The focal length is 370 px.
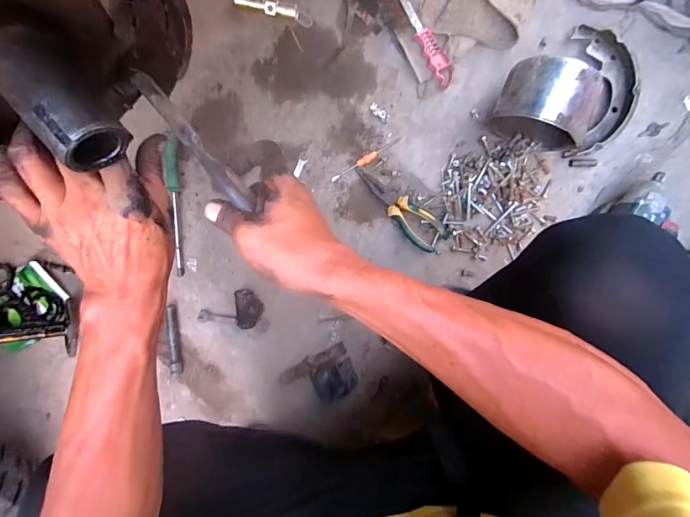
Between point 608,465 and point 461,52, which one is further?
point 461,52

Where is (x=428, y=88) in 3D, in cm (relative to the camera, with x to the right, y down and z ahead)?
(14.0, -28.5, 62.2)

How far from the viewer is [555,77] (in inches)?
19.87

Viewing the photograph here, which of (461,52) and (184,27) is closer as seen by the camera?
(184,27)

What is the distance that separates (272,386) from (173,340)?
0.204 metres

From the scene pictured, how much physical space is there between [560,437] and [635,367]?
0.281 feet

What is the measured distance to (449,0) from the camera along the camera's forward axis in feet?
1.925

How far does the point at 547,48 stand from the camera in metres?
0.611

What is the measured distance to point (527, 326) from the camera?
0.836 ft

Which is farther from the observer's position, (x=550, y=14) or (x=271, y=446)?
(x=550, y=14)

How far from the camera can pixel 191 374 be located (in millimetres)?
704

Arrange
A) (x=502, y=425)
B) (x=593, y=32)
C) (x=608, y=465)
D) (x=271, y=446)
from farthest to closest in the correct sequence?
(x=593, y=32), (x=271, y=446), (x=502, y=425), (x=608, y=465)

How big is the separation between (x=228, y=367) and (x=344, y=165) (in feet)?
1.421

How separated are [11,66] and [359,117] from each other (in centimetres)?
48.9

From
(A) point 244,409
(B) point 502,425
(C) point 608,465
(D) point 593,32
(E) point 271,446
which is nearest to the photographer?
(C) point 608,465

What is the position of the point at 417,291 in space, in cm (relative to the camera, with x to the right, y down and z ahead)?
(5.1, 2.3, 26.3)

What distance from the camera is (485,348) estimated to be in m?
0.249

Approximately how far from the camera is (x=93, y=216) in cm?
27.0

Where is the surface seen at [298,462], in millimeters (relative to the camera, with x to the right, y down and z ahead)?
(-66, 287, 522)

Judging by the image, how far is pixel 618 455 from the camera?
8.59 inches

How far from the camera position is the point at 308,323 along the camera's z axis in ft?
2.240

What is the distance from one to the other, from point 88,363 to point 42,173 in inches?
5.93

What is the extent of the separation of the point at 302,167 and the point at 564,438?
0.538 meters
